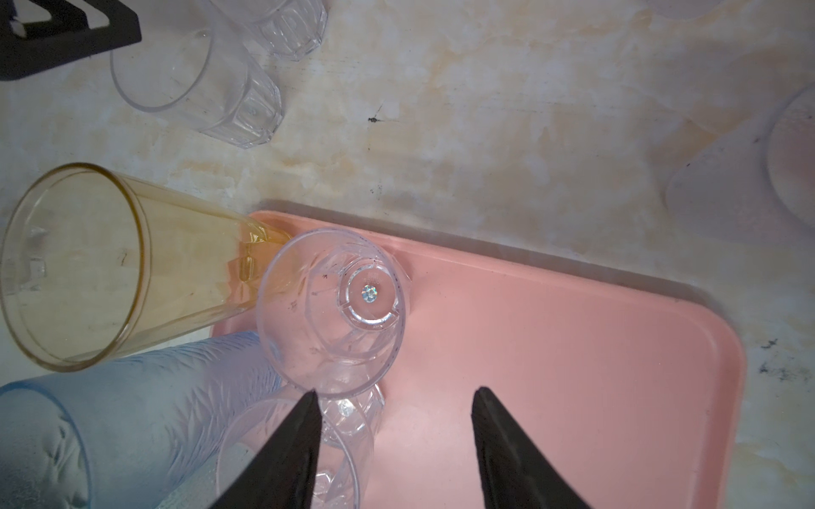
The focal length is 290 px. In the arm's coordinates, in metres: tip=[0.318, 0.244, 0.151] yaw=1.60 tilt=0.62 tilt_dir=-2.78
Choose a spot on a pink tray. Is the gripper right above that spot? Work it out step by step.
Pink tray: pixel (612, 368)
Spot straight below the gripper: (431, 330)
Offset right in the image ≈ 0.125 m
Offset up in the image ≈ -0.020 m
Image right, in the arm's axes = (cos(yaw), sin(yaw)) = (cos(1.60), sin(1.60)) = (-0.029, 1.000)
Image up, in the arm's axes = (-sin(yaw), cos(yaw)) = (-1.000, -0.029)
Move = offset right · image right + offset up · image up = 0.125 · (-0.029, 1.000) + (-0.020) · (-1.000, -0.029) = (0.016, 0.126) m
Target = tip + move = (0.318, 0.244) + (0.016, 0.126) = (0.334, 0.370) m
Length of the move = √(0.016² + 0.126²) = 0.127 m
Lined up (within 0.02 m)? 0.127 ≥ 0.02, so no
